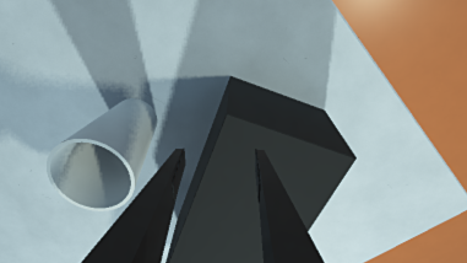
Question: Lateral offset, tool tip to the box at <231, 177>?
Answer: right: 0.6 cm

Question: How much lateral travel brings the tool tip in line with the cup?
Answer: left: 12.2 cm

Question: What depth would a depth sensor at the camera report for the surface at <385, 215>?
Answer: 38.4 cm

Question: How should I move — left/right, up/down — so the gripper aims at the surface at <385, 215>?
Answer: right: 20.6 cm, down: 17.2 cm

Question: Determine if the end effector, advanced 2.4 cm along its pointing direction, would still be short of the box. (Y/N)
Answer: Y

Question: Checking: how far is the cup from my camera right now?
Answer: 28.0 cm

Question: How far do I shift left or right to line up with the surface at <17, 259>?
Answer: left: 31.7 cm

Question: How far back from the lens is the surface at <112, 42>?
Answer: 29.3 cm

